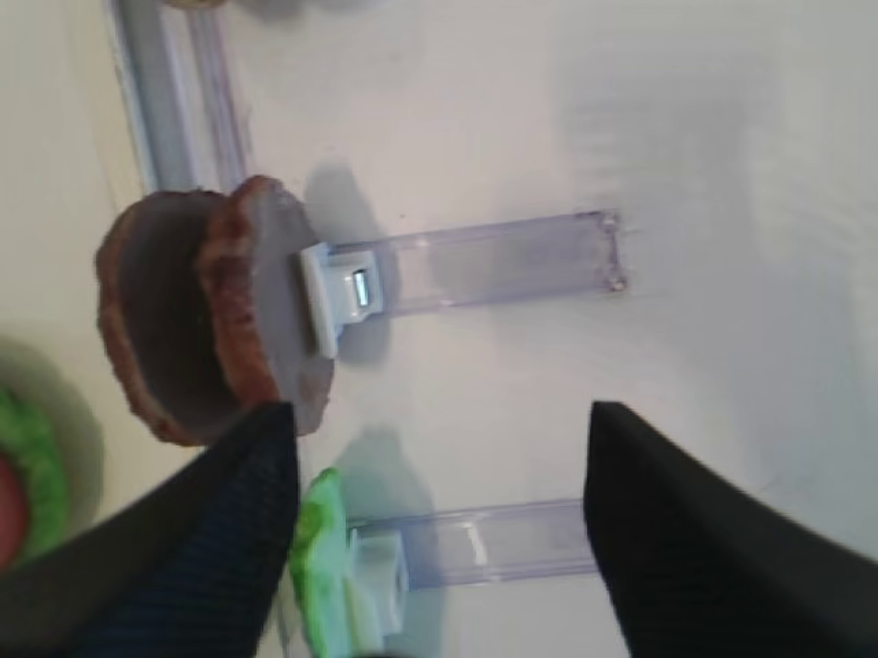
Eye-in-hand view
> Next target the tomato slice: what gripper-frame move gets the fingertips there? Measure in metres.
left: 0.176 m, down: 0.108 m, forward: 0.126 m
